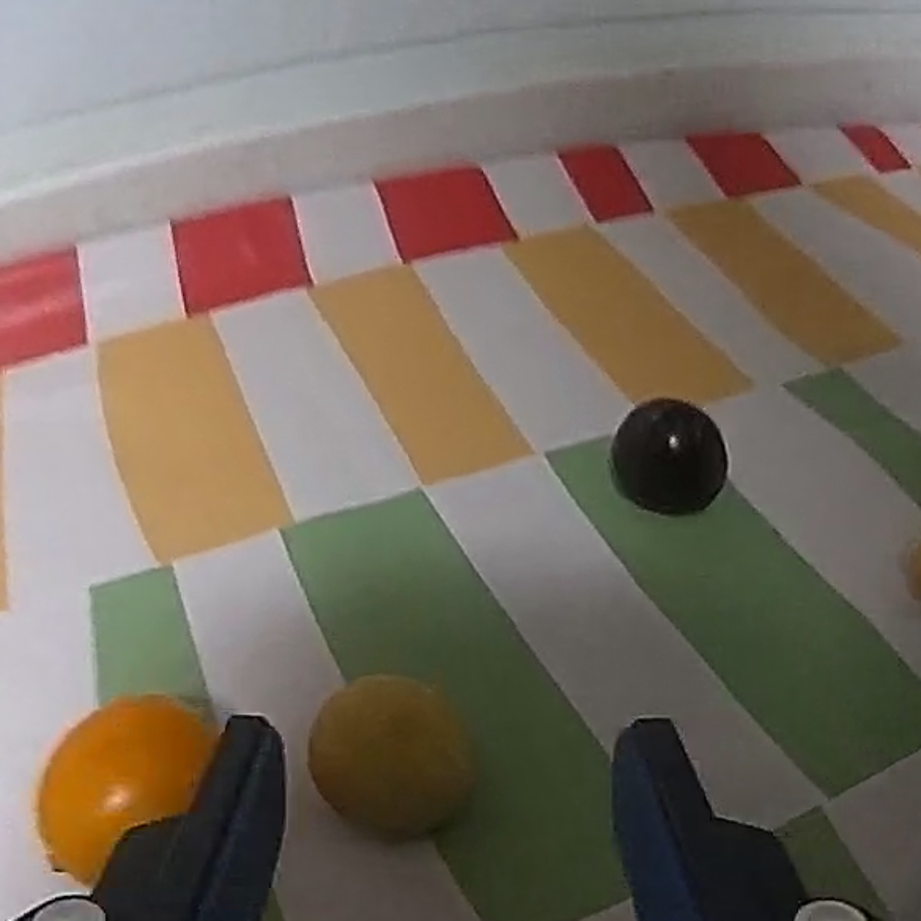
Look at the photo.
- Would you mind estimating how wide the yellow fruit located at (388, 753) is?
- It measures about 3.0 centimetres.
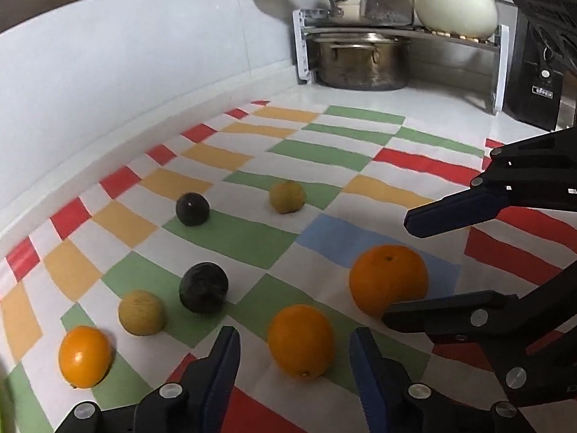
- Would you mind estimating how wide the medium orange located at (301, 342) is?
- It measures about 3.0 centimetres.
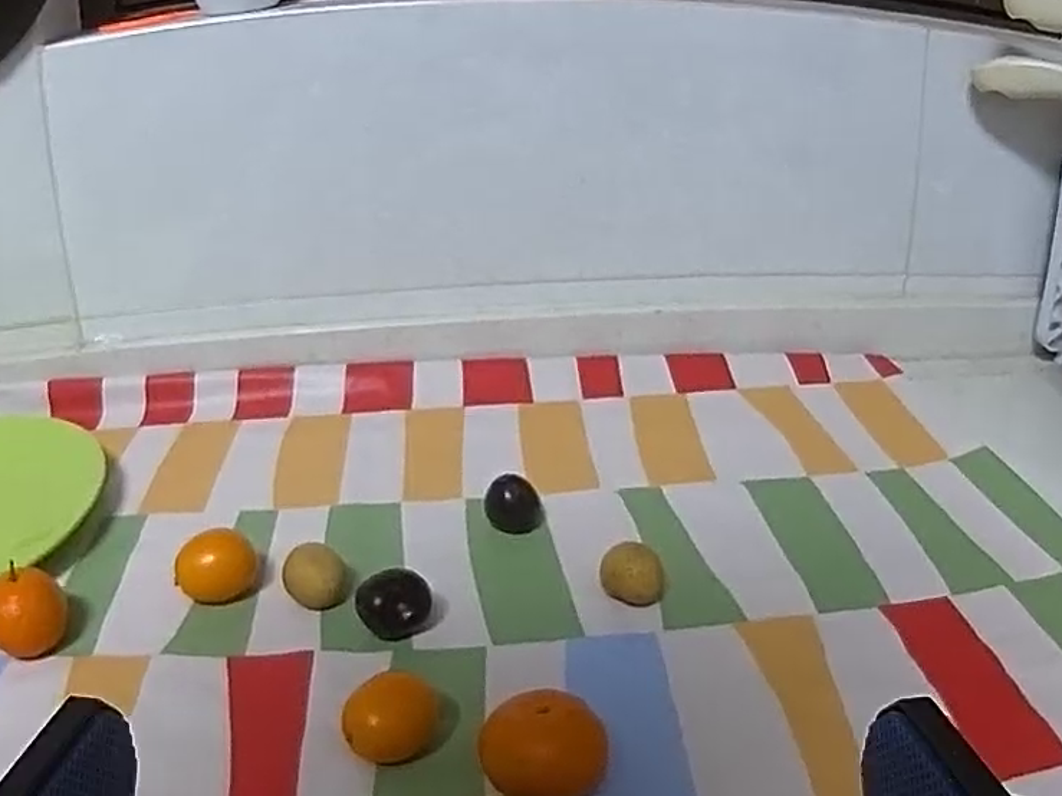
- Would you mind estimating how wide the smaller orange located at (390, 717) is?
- It measures about 3.4 centimetres.
